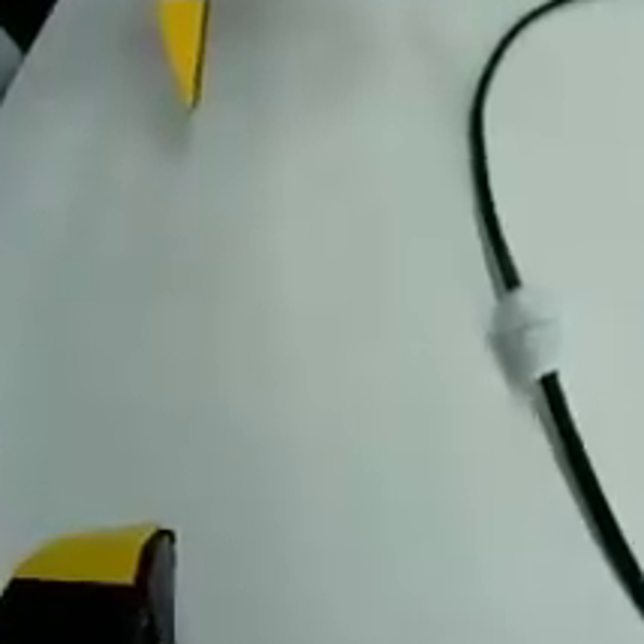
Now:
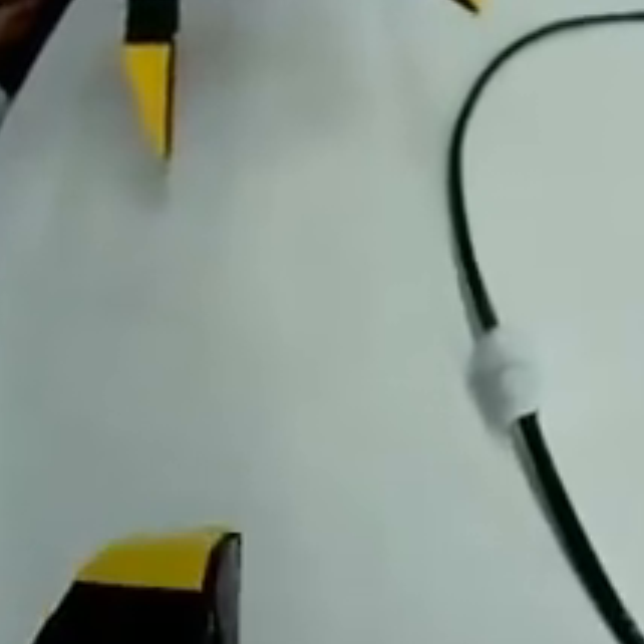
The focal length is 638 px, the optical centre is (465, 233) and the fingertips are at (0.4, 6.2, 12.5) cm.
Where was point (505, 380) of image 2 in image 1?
[528, 338]
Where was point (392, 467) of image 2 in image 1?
[413, 426]
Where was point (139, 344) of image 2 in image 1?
[159, 302]
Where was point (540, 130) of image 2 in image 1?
[564, 95]
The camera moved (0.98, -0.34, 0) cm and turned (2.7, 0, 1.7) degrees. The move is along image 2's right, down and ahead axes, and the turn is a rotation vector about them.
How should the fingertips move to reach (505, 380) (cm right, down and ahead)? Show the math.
Same point in image 1: (528, 338)
Lens distortion: small
Corrected for the turn = (528, 338) rotated by (-2.7, 0, -1.7) degrees = (532, 367)
Disparity in x = 532 - 505 = 27 px
Pixels from centre = 532 - 465 = 67 px
Depth = (focal length * move right - pixels from centre * move ahead) / disparity = (638 * 0.98 - 67 * 0) / 27 = (625.24 - 0) / 27 = 625.24 / 27 = 23.2 cm
Right of the camera = (x - centre x) * depth / focal length = (505 - 465) * 23.2 / 638 = 1.5 cm
Down from the camera = (y - centre y) * depth / focal length = (380 - 233) * 23.2 / 638 = 5.3 cm
From the fingertips = (right, down, depth) - fingertips = (1.5, 5.3, 23.2) - (0.4, 6.2, 12.5) = (1.1, -0.9, 10.7) cm
Is that point where the fingertips would close? no
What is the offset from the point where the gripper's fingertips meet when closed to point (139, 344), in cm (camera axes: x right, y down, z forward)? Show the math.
Same point in image 1: (159, 302)
Lens distortion: too large to triangulate
Estimated depth ≈ 23.3 cm
Right of the camera ≈ -13.3 cm
Down from the camera ≈ 4.5 cm
From the fingertips = (right, down, depth) - fingertips = (-13.3, 4.5, 23.3) - (0.4, 6.2, 12.5) = (-13.7, -1.7, 10.8) cm
Is that point where the fingertips would close? no
